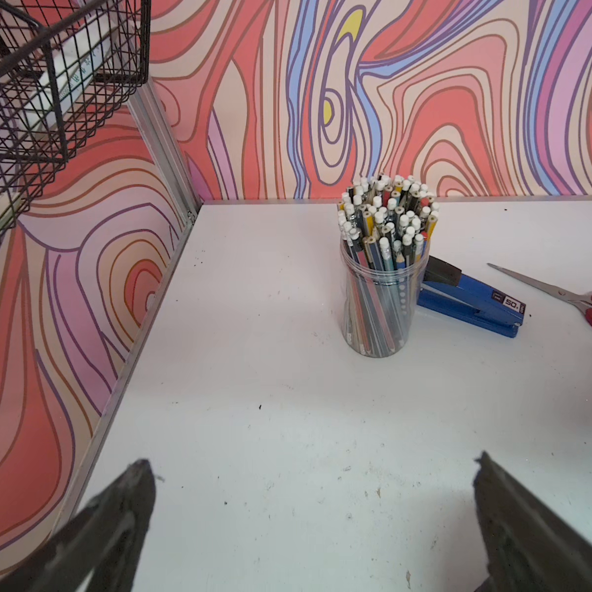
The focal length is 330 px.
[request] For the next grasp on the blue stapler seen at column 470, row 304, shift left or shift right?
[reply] right
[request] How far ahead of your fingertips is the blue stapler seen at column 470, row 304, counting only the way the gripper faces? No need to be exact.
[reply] 29 centimeters
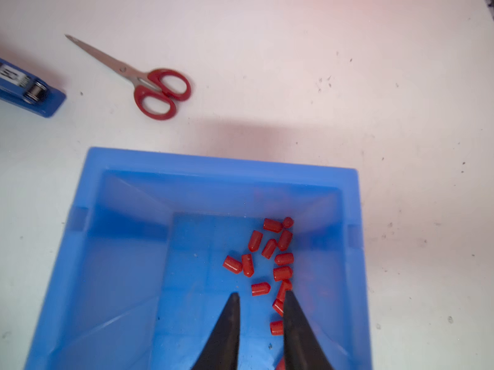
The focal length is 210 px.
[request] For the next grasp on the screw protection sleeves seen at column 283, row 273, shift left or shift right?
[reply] right
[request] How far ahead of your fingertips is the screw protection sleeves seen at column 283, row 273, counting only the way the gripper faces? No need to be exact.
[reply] 8 centimeters
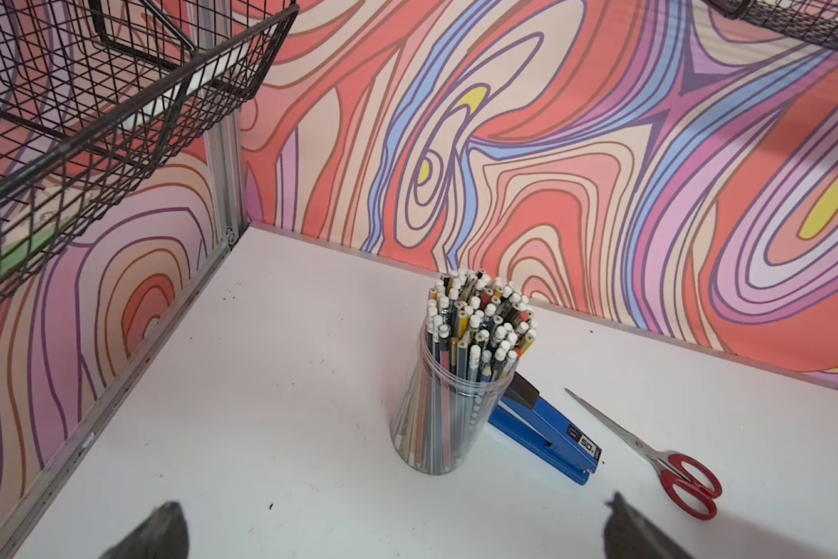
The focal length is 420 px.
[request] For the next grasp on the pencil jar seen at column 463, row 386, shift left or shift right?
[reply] right
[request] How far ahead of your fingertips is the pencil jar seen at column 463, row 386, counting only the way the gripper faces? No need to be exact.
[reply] 19 centimeters
